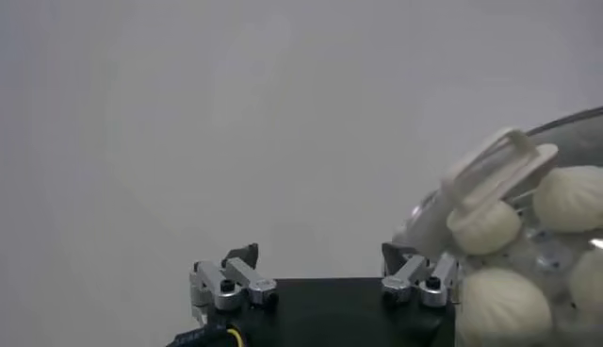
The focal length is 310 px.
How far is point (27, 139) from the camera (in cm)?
56.3
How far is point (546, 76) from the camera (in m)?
0.58
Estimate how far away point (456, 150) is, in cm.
58.8
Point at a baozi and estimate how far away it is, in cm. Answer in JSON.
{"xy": [568, 194], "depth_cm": 28.9}
